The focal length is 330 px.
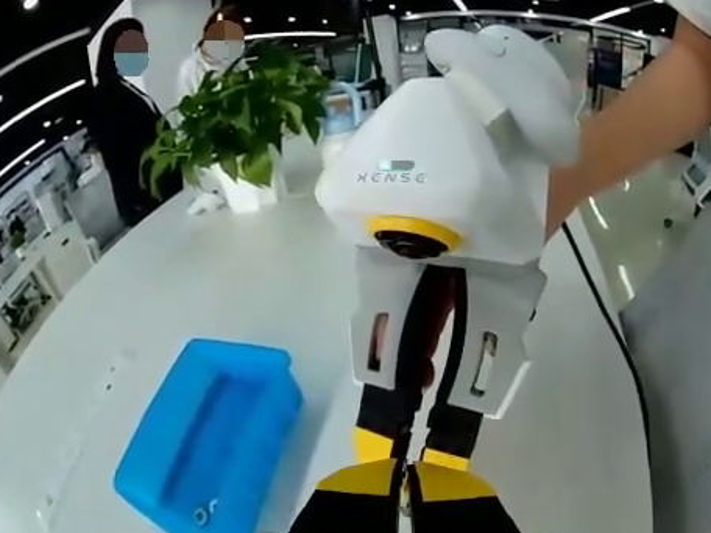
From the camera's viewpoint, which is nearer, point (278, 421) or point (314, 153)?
point (278, 421)

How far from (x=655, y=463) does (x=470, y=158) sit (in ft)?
0.942

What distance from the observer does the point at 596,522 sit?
0.130 m

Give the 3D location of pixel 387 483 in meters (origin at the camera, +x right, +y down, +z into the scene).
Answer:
(0.008, 0.066, 0.084)

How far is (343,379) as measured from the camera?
29.4cm

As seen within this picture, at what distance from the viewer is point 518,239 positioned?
10.4 cm

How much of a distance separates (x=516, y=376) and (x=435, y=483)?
0.070 m

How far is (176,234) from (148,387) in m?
0.442

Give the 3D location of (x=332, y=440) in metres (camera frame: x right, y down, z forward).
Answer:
(-0.023, 0.142, 0.246)

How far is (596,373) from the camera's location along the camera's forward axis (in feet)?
0.748

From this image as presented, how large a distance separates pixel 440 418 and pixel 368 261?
8.8 centimetres

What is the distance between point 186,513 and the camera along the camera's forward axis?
0.658 feet

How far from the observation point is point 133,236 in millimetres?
787

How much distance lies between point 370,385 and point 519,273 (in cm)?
9.5

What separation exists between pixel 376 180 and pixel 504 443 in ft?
0.727

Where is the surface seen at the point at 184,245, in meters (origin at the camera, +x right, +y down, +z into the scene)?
(-0.359, -0.050, 0.623)

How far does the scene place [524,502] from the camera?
0.166m

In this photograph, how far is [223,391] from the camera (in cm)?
30.1

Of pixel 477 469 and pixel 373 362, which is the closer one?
pixel 373 362

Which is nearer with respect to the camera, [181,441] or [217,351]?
[181,441]

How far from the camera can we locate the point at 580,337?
263 millimetres

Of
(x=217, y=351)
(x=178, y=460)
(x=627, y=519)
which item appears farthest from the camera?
(x=217, y=351)

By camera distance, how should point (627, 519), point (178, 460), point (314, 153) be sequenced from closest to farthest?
point (627, 519), point (178, 460), point (314, 153)
